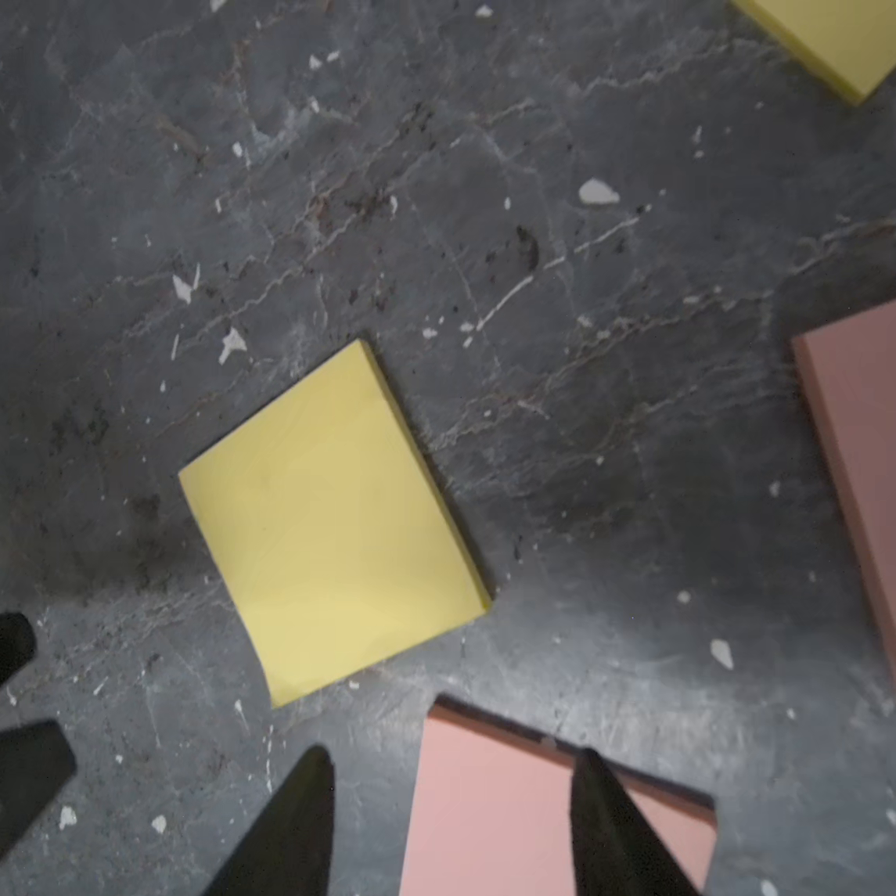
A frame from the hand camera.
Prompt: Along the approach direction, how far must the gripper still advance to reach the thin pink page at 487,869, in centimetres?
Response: 2.6 centimetres.

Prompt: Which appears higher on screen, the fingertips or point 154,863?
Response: The fingertips.

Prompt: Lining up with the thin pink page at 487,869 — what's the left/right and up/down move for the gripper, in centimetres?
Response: Right by 0.8 centimetres; down by 7.6 centimetres.

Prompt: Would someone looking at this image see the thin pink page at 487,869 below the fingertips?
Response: Yes.

